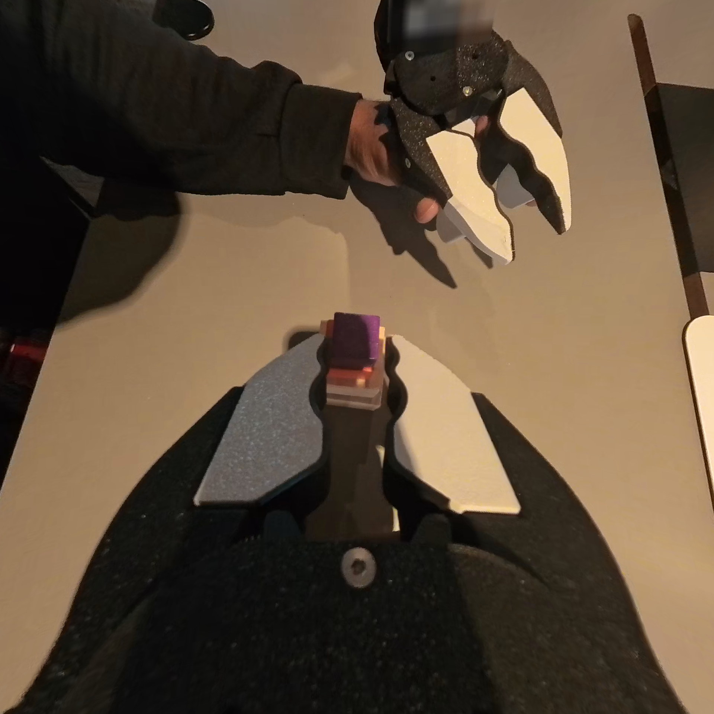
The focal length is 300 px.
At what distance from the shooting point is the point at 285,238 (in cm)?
28.9

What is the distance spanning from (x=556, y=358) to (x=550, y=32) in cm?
42.6

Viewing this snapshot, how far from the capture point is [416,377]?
97 millimetres

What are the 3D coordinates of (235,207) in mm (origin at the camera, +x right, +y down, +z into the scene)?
(-120, -147, 295)

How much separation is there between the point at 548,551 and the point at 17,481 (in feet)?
1.126

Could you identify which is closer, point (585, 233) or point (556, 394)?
point (556, 394)

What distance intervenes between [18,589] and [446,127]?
1.408ft

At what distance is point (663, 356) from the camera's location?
0.280 m

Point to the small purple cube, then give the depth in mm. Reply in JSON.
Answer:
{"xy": [353, 340], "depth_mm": 131}

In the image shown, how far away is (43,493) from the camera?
225 mm

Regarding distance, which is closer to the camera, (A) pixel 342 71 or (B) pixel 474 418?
(B) pixel 474 418

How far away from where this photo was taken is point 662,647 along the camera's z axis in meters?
0.223

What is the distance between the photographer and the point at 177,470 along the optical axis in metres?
0.067

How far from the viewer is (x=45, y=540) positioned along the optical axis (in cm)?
21.8

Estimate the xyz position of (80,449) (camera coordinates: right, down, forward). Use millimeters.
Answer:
(-216, 73, 234)

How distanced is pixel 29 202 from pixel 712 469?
604 millimetres

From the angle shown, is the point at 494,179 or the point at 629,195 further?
the point at 629,195

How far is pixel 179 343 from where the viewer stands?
0.259 meters
